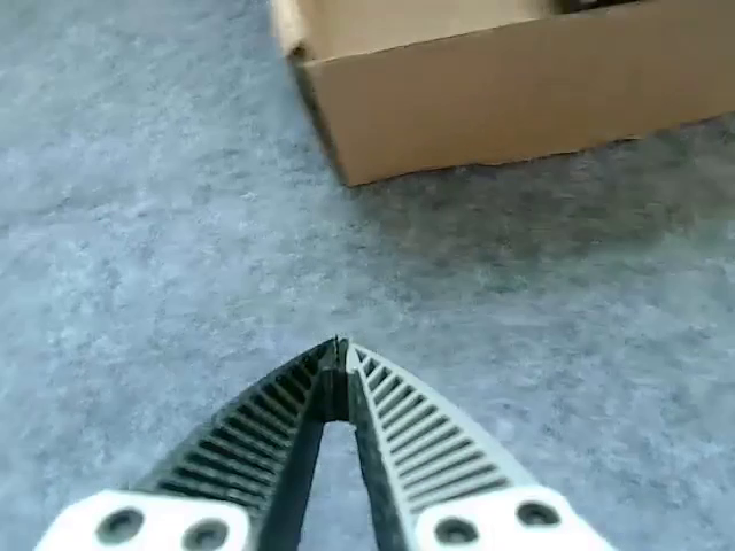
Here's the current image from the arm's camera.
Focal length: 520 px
(1) Okay, the surface at <198, 408> versus the grey bench at <139, 230>: which one's closer to the camera?
(1) the surface at <198, 408>
(2) the grey bench at <139, 230>
Solution: (1) the surface at <198, 408>
(2) Camera distance of the surface at <213, 370>?
(1) 238 millimetres
(2) 159 millimetres
Solution: (2) 159 millimetres
(3) Estimate the distance from the camera to the surface at <63, 258>.
(1) 291 millimetres
(2) 464 millimetres
(3) 182 millimetres
Solution: (3) 182 millimetres
(4) Is the surface at <425, 529> more remote from the camera than the surface at <138, 162>?
(1) Yes
(2) No
Solution: (2) No
(5) Which is closest to the camera between the surface at <140, 527> and the surface at <462, 390>?
(1) the surface at <140, 527>
(2) the surface at <462, 390>
Solution: (1) the surface at <140, 527>
